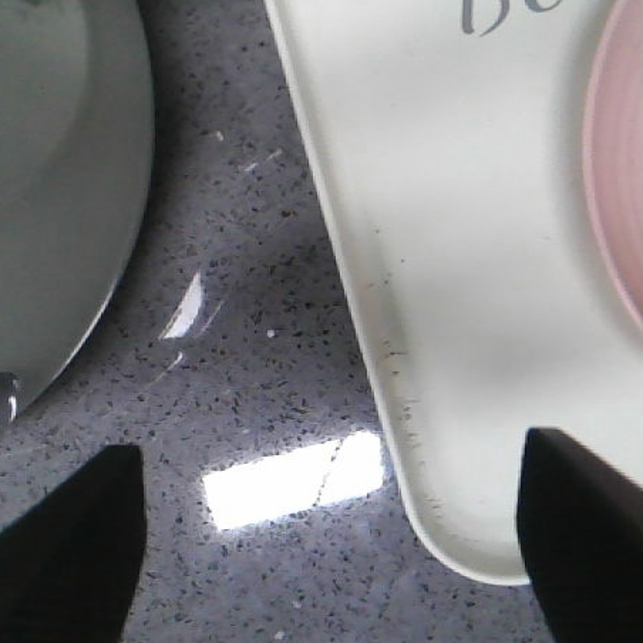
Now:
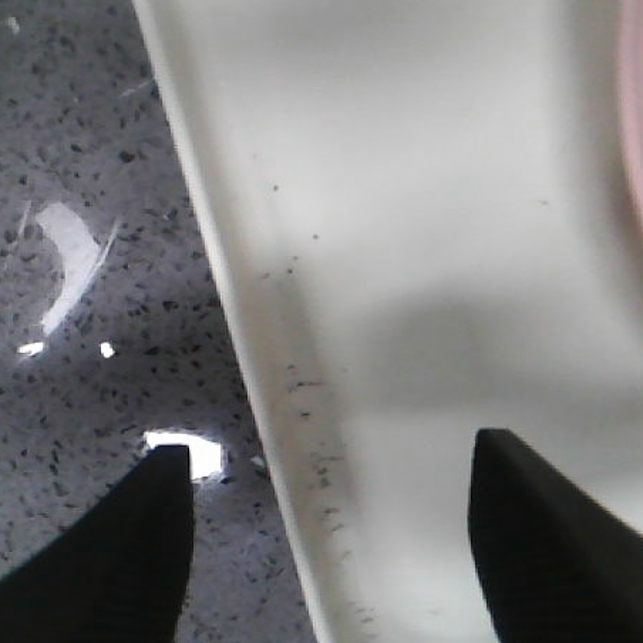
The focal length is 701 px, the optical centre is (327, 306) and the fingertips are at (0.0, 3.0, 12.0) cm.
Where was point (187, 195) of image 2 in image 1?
[322, 235]
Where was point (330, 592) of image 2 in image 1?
[414, 489]
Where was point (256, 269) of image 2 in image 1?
[366, 281]
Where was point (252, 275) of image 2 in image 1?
[364, 284]
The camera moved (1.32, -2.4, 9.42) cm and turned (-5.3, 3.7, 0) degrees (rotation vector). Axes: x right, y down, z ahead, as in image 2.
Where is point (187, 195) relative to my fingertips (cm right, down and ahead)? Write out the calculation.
In image 1: (322, 235)
Lens distortion: small
With the camera's turn undone = (322, 235) rotated by (5.3, -3.7, 0) degrees = (276, 168)
Parallax in x = 276 - 187 = 89 px
Pixels from centre = 276 - 327 = -51 px
Depth = (focal length * move right - pixels from centre * move ahead) / parallax = (701 * 1.32 - (-51) * 9.42) / 89 = (925.32 - (-480.42)) / 89 = 1405.74 / 89 = 15.8 cm
Right of the camera = (x - centre x) * depth / focal length = (187 - 327) * 15.8 / 701 = -3.2 cm
Down from the camera = (y - centre y) * depth / focal length = (195 - 306) * 15.8 / 701 = -2.5 cm
Offset = (right, down, depth) - fingertips = (-3.2, -2.5, 15.8) - (0.0, 3.0, 12.0) = (-3.2, -5.5, 3.8) cm
Between the fingers? no
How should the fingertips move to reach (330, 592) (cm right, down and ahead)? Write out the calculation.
In image 1: (414, 489)
Lens distortion: small
With the camera's turn undone = (414, 489) rotated by (5.3, -3.7, 0) degrees = (367, 420)
Parallax in y = 420 - 592 = -172 px
Pixels from centre = 420 - 306 = 114 px
Depth = (focal length * move down - pixels from centre * move ahead) / parallax = (701 * (-2.4) - 114 * 9.42) / (-172) = (-1682.4 - 1073.88) / (-172) = -2756.28 / (-172) = 16.0 cm
Right of the camera = (x - centre x) * depth / focal length = (330 - 327) * 16.0 / 701 = 0.1 cm
Down from the camera = (y - centre y) * depth / focal length = (592 - 306) * 16.0 / 701 = 6.5 cm
Offset = (right, down, depth) - fingertips = (0.1, 6.5, 16.0) - (0.0, 3.0, 12.0) = (0.1, 3.5, 4.0) cm
Between the fingers? no
